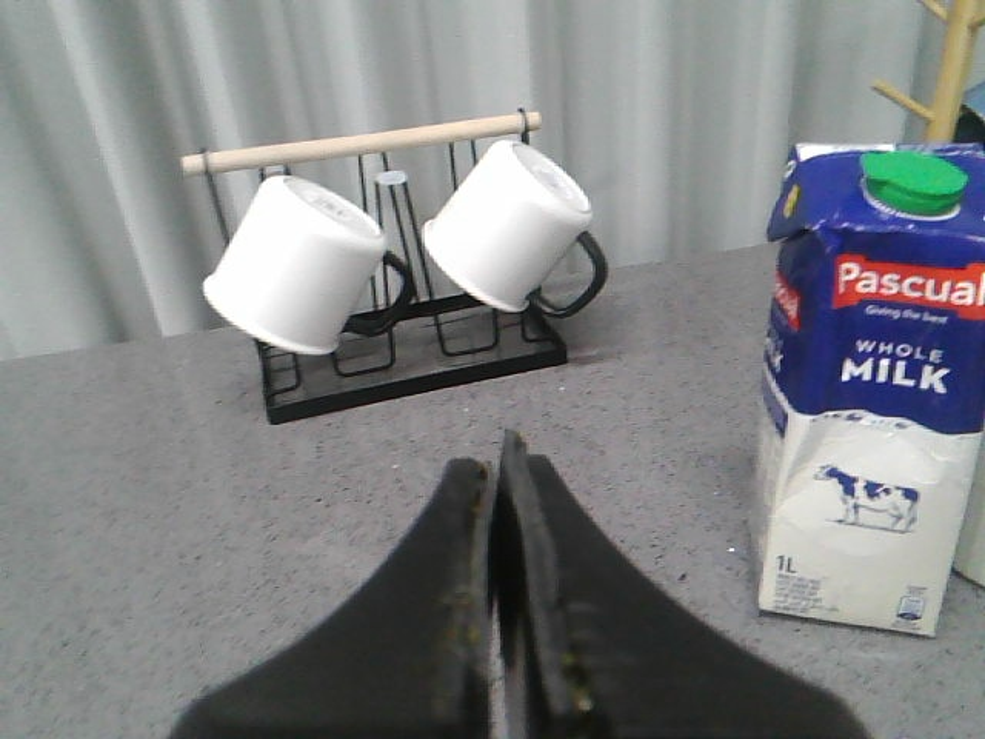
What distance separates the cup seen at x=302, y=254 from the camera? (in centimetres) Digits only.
45.5

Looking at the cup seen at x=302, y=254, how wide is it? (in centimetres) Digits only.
12.5

